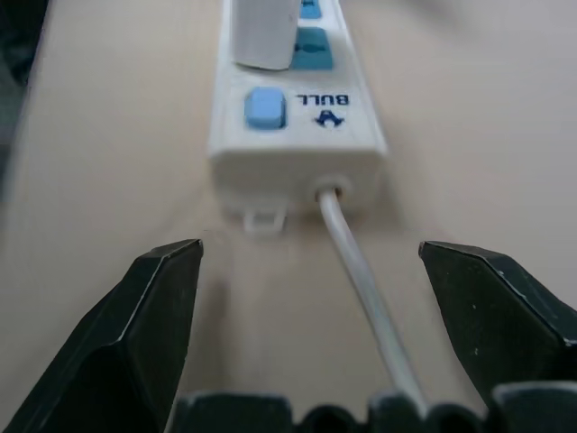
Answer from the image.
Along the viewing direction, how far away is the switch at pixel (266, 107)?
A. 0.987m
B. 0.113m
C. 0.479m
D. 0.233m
B
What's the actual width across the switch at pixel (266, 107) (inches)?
0.5in
